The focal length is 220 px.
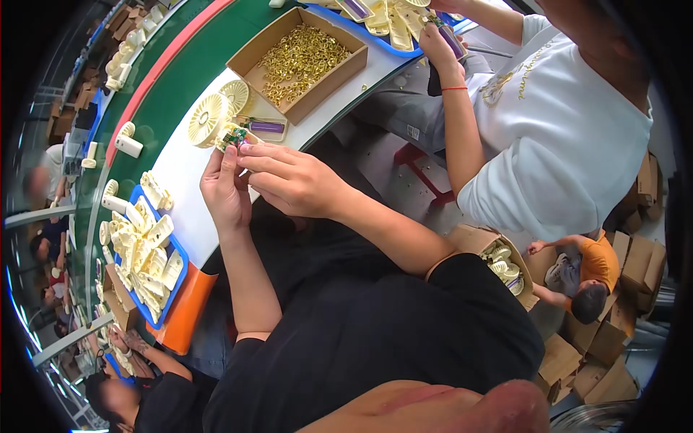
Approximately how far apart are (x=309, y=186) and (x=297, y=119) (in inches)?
7.29

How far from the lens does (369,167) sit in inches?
44.02

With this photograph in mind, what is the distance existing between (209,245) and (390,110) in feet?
1.99

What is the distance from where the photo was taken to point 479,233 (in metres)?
0.80

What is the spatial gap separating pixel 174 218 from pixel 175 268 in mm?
123

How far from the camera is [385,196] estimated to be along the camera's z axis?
1118 millimetres

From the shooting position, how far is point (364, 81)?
1.164ft

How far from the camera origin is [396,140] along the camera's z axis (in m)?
1.04

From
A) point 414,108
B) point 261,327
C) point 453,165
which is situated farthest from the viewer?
point 414,108

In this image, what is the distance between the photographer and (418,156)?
3.315 ft

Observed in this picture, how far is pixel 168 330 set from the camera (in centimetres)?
47.7

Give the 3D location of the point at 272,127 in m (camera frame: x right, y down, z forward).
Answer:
(-0.135, -0.187, 0.364)

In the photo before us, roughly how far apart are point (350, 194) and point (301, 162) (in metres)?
0.09

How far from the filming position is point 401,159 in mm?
1046

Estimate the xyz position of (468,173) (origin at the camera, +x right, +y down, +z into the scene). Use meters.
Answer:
(0.193, -0.087, 0.302)

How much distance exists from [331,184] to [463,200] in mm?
217

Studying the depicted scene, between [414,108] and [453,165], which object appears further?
[414,108]

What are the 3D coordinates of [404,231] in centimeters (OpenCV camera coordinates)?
(9.3, 0.4, 34.2)

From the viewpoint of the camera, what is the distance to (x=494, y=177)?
0.808 feet

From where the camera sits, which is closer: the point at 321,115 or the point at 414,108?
the point at 321,115

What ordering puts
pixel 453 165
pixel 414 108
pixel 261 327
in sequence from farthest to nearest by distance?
pixel 414 108
pixel 261 327
pixel 453 165

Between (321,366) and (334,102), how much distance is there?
423 millimetres
